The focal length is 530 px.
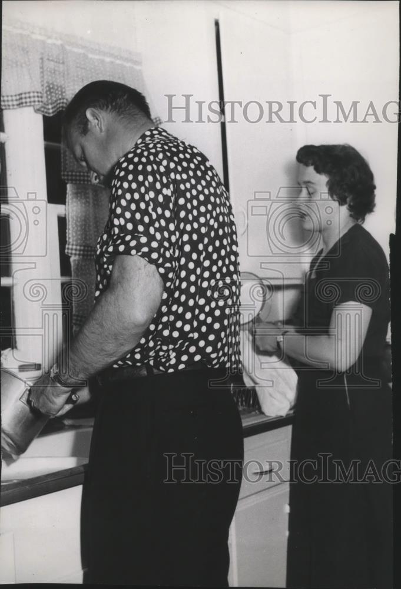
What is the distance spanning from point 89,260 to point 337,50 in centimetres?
97

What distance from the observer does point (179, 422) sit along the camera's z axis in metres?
1.12

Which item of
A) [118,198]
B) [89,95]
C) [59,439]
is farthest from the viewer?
[59,439]

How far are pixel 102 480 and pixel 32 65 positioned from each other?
3.60ft

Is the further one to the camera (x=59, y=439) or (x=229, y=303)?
(x=59, y=439)

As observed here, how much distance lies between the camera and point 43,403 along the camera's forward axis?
1193mm

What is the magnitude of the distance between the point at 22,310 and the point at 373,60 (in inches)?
48.9

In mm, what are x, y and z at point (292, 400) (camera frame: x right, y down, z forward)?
(290, 331, 1669)

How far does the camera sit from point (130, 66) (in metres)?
1.58

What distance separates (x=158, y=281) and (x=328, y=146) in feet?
2.81

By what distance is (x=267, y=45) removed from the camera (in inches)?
65.7

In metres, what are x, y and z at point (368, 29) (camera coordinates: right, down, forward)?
(0.49, -0.77, 1.54)

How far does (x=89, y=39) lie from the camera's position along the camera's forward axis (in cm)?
151

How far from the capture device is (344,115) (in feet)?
5.02

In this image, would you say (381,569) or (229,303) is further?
(381,569)

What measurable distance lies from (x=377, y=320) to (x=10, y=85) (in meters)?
1.20

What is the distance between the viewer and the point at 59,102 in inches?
59.1

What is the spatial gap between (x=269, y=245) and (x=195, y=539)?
2.86ft

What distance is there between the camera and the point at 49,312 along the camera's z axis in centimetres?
154

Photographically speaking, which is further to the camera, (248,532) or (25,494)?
(248,532)

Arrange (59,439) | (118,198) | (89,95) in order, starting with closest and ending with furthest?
1. (118,198)
2. (89,95)
3. (59,439)

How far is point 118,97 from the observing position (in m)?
1.24

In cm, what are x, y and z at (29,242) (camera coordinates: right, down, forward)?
(-48, -14, 150)
